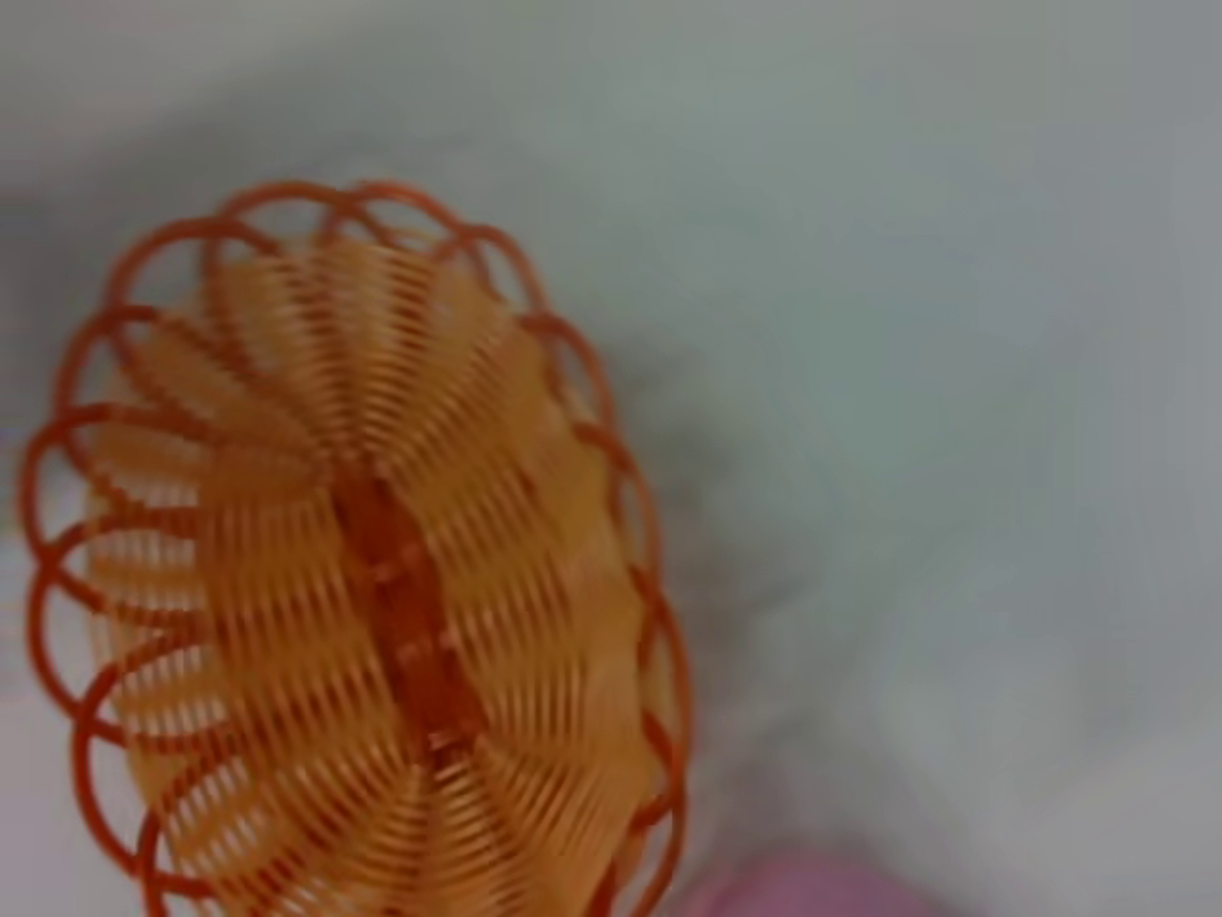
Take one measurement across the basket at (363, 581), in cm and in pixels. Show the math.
Actual size ≈ 13.4 cm
Opposite edges: (31, 549), (659, 549)
Apparent size = 659 - 31 = 628 px
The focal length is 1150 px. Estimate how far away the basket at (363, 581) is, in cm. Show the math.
Depth = focal length × actual size / apparent size = 1150 × 13.4 / 628 = 24.5 cm
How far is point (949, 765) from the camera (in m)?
0.25
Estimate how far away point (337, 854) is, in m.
0.24
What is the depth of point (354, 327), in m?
0.28
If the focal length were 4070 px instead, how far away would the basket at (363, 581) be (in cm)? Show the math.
Depth = focal length × actual size / apparent size = 4070 × 13.4 / 628 = 86.8 cm
